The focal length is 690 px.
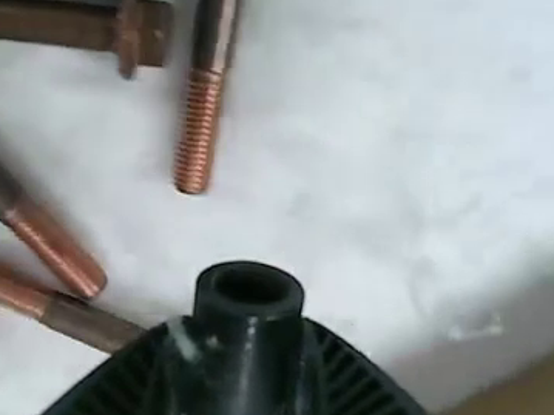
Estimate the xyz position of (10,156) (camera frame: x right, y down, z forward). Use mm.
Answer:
(-64, -12, 169)

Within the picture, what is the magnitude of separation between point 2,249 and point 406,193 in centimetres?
10.2

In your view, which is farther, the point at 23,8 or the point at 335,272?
the point at 335,272

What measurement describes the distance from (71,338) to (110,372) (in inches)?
2.73

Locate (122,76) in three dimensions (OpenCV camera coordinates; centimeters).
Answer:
(-3.5, -2.9, 16.0)

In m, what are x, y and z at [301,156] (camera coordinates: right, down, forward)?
(0.006, -0.013, 0.174)

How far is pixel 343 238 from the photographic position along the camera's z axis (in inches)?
7.02

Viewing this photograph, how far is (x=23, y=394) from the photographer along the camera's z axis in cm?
18.2

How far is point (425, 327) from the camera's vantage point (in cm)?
18.5

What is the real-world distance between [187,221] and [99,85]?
0.04 metres

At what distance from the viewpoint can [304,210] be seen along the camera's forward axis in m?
0.18

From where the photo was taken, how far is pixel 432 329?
185 mm

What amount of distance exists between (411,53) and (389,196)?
35 mm

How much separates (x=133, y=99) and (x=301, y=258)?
57 mm

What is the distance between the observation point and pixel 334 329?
0.18 meters

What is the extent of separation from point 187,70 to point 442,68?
6.1 centimetres

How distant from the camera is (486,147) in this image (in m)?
0.18

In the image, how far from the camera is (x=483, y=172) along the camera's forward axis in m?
0.18

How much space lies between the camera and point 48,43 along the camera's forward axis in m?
0.16

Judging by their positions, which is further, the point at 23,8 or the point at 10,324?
the point at 10,324
